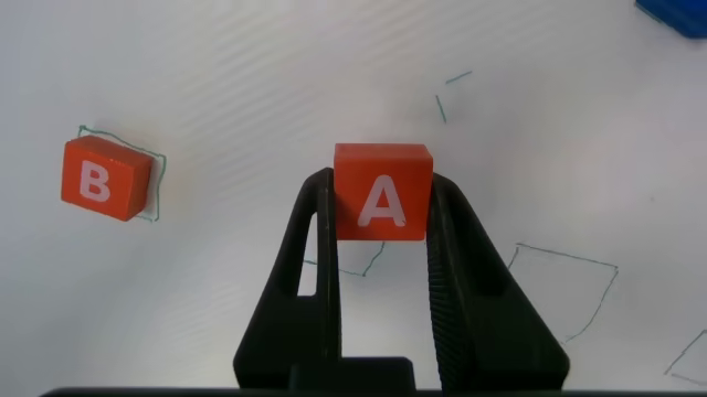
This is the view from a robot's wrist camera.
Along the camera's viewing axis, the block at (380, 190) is 11.0 centimeters out.
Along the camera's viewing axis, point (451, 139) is 16.0 centimeters out.
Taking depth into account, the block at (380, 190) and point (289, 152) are 6.8 centimeters apart.
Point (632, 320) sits 19.7 centimeters from the camera.
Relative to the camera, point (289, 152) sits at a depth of 16.4 centimeters.
